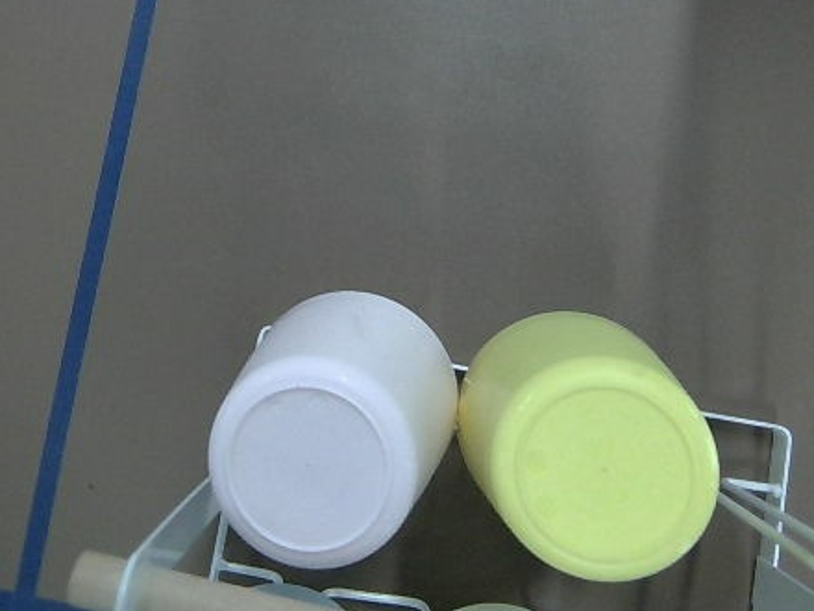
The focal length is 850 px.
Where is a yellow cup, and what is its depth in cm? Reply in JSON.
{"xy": [585, 441], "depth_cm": 22.1}
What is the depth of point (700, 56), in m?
0.390
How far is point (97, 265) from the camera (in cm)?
40.0
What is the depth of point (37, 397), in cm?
39.4
